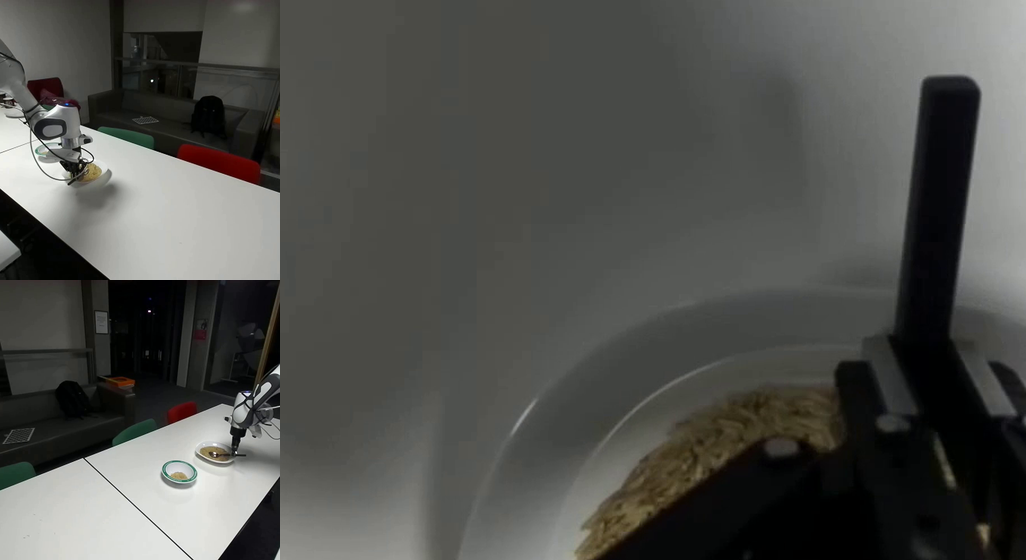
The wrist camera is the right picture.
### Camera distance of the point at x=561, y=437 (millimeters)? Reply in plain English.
The range from the camera to the point at x=561, y=437 is 216 millimeters.

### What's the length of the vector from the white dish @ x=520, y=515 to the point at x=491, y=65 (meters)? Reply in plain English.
The straight-line distance between the white dish @ x=520, y=515 and the point at x=491, y=65 is 0.114 meters.

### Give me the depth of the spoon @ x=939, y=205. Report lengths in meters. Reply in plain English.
The spoon @ x=939, y=205 appears at a camera distance of 0.151 meters.

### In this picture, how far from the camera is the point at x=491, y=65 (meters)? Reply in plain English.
Along the camera's viewing axis, the point at x=491, y=65 is 0.206 meters out.

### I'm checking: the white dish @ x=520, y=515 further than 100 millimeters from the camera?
yes

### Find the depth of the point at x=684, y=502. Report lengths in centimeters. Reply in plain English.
The camera sees the point at x=684, y=502 at a depth of 10.9 centimeters.

